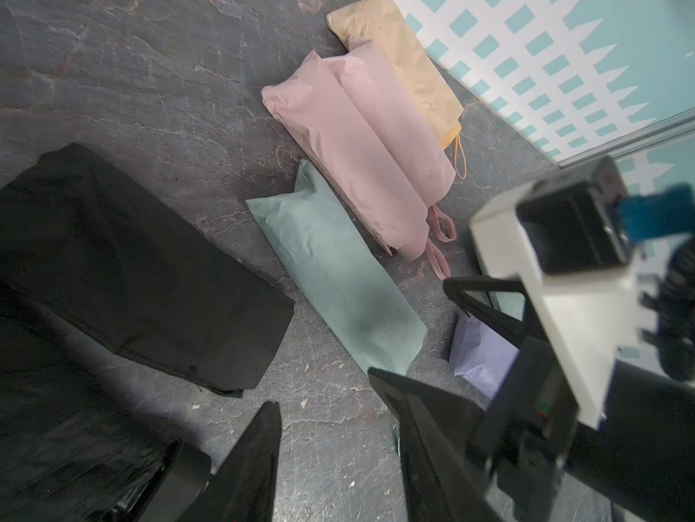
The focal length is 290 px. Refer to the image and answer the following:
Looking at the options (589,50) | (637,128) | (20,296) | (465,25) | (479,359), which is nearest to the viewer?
(20,296)

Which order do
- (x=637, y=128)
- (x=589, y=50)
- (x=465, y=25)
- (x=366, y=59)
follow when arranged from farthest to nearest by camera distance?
(x=637, y=128) > (x=589, y=50) > (x=465, y=25) > (x=366, y=59)

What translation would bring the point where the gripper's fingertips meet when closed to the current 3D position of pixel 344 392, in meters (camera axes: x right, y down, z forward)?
(0.001, 0.055, 0.153)

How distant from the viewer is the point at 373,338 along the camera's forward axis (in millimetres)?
231

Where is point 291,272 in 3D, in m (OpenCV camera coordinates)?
(-0.043, 0.008, 0.222)

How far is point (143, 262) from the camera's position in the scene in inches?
6.44

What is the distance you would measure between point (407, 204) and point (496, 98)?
16.89 inches

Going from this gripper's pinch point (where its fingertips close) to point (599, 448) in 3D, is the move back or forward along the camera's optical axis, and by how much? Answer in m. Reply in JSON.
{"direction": "forward", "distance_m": 0.038}

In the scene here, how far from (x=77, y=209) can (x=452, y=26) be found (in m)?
0.509

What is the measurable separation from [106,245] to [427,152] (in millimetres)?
281

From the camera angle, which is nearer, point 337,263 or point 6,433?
point 6,433

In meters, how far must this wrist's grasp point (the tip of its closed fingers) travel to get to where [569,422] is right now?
0.112

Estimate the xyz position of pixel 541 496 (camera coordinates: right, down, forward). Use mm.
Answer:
(81, 93, 128)

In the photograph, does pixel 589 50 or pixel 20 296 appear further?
pixel 589 50

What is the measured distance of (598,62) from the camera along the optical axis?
48.4 cm

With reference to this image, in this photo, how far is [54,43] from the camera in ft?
0.554

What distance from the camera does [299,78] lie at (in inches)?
8.90

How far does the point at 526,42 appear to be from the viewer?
455mm

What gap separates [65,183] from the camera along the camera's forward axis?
15.3 centimetres

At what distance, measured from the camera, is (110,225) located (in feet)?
0.523

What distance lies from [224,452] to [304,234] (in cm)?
14.4

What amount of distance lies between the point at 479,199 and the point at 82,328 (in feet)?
1.499

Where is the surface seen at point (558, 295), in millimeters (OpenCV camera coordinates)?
(77, 12, 110)

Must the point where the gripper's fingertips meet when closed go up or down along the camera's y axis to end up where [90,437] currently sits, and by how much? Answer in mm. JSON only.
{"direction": "down", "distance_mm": 27}

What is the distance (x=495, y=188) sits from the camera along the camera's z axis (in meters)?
0.475

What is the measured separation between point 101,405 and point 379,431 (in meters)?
0.207

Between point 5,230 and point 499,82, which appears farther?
point 499,82
